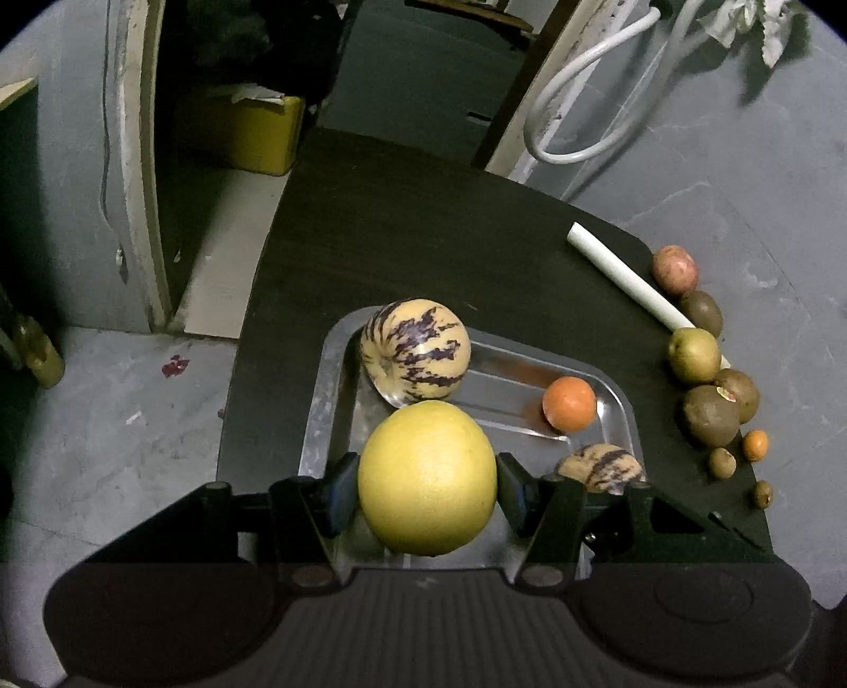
- The yellow grapefruit doesn't move, so does the steel tray at (338, 370) have to travel farther from the camera or closer to the camera to get to it?
- Closer
- Fingers open to 110 millimetres. Is the yellow grapefruit too wide for them?
- No
- The yellow grapefruit stays where it is. Does the steel tray at (338, 370) need to move up or down in the image to get there?
- Down
